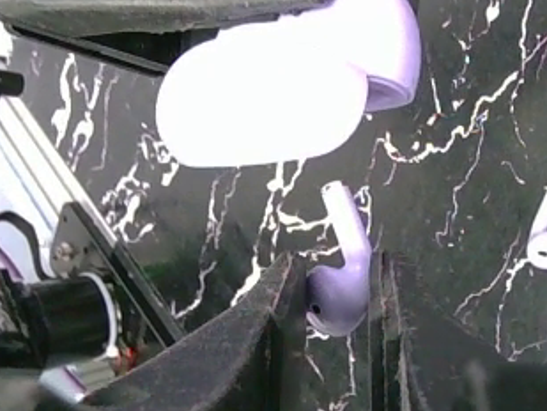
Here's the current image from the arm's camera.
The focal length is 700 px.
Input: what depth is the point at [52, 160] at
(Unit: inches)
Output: Around 24.2 inches.
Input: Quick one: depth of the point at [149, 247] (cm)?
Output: Its depth is about 50.5 centimetres.
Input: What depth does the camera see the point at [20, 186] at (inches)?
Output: Around 26.3 inches.
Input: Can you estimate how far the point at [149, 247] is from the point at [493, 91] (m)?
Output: Looks like 0.294 metres.
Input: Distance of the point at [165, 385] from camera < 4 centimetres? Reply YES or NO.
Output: NO
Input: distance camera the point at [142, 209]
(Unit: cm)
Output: About 50.9 centimetres from the camera.
